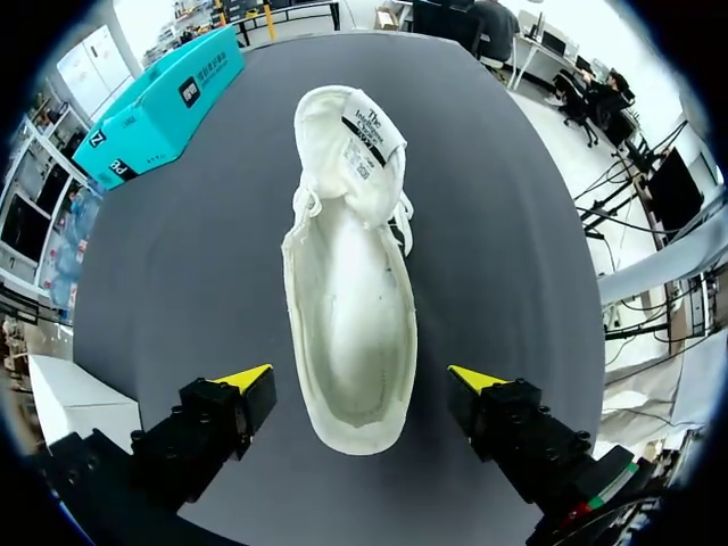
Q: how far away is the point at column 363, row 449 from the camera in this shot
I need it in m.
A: 0.102 metres
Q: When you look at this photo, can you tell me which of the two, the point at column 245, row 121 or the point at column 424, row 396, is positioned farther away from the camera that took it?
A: The point at column 245, row 121
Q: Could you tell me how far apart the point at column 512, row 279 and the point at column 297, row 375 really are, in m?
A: 0.250 metres
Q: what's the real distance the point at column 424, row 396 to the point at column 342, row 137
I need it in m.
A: 0.221 metres
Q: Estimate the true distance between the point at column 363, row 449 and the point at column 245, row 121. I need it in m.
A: 0.464 metres
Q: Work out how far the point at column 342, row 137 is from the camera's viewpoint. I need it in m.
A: 0.120 metres
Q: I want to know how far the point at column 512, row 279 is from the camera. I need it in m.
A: 0.234 metres
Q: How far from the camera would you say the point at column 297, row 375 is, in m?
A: 0.208 metres
